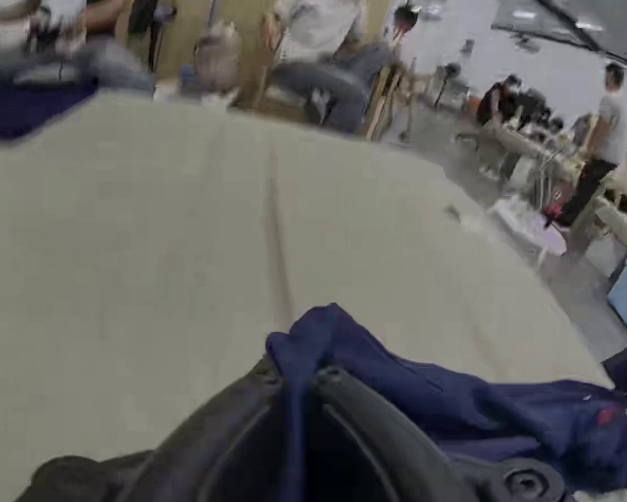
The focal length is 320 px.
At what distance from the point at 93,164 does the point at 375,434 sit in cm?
58.6

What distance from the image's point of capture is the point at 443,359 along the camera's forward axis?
1.219 ft

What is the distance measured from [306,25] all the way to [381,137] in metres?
1.89

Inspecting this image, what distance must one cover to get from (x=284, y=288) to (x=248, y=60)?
1.64 meters

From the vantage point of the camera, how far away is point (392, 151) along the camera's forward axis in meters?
1.01

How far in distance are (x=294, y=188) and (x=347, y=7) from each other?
1.31 m

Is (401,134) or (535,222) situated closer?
(535,222)

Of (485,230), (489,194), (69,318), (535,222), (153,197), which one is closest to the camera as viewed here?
(69,318)

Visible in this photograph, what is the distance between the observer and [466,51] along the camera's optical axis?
6.24m

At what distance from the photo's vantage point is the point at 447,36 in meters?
6.02

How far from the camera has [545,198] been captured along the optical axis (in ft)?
9.21

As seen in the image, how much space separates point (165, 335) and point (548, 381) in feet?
1.70

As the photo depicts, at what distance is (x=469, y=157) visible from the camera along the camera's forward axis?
3.62 metres

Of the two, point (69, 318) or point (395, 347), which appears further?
point (395, 347)

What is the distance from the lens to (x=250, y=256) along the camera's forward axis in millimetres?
416

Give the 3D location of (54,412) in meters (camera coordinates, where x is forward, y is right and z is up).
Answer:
(0.190, -0.212, -0.144)

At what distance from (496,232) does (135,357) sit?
2.663ft

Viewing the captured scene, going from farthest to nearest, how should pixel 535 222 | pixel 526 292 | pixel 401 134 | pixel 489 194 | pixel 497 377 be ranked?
pixel 401 134
pixel 489 194
pixel 535 222
pixel 526 292
pixel 497 377

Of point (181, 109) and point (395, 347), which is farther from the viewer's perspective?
point (181, 109)

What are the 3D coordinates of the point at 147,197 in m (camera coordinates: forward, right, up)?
(0.442, -0.253, 0.078)

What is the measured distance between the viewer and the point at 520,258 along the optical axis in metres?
0.68

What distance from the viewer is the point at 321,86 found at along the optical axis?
1.23 m

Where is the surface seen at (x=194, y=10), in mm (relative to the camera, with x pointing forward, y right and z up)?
(1358, -654, 1322)
